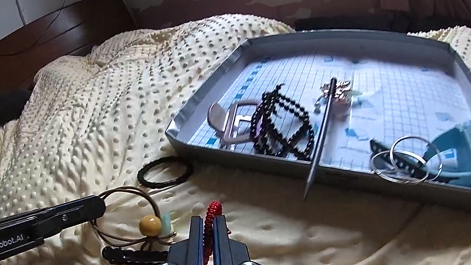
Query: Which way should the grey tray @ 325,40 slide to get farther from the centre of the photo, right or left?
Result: right
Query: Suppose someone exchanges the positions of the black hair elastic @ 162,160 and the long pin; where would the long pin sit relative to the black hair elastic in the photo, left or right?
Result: left
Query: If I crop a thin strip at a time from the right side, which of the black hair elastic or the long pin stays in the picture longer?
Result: the black hair elastic
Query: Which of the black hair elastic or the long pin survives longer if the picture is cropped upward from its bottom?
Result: the long pin
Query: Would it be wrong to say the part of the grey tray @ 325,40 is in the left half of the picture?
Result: yes
